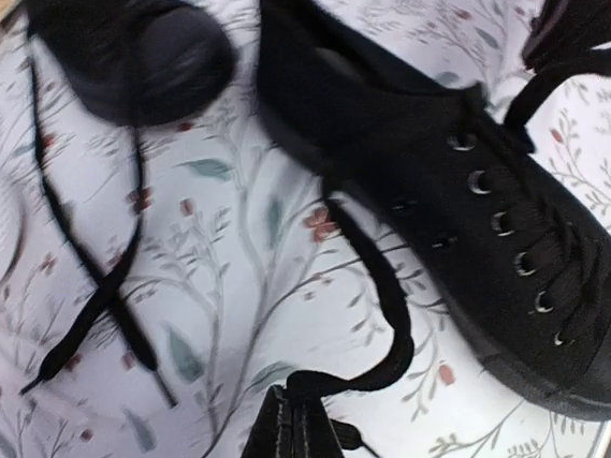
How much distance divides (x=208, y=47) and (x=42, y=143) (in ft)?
0.455

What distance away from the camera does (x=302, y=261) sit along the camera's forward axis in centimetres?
16.7

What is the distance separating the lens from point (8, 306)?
164mm

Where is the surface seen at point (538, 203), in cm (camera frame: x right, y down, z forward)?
(8.2, -0.8, 11.1)

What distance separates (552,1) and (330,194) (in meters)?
0.153

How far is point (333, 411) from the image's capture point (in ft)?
0.478

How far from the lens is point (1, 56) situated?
0.770 ft

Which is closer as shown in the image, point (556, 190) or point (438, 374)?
point (556, 190)

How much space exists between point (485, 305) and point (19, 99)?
0.329 meters

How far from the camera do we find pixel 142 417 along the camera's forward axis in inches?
5.76

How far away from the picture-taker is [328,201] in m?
0.175

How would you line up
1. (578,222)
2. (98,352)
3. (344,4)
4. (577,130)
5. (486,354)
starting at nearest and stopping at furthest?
(578,222) < (486,354) < (98,352) < (577,130) < (344,4)

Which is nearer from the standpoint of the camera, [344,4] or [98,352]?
[98,352]

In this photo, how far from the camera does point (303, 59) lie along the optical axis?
130mm

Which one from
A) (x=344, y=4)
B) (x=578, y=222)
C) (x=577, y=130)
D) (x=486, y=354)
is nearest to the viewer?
(x=578, y=222)

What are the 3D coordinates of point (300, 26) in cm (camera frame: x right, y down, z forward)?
(-0.2, -7.8, 12.6)

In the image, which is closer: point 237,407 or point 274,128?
point 237,407

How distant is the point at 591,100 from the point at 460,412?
21.6 cm

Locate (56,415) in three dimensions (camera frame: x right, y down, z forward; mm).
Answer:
(-130, 101, 145)

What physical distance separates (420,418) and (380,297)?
59 mm

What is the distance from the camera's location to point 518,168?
0.111m

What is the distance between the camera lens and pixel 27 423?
14.3 cm

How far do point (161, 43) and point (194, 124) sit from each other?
0.166ft
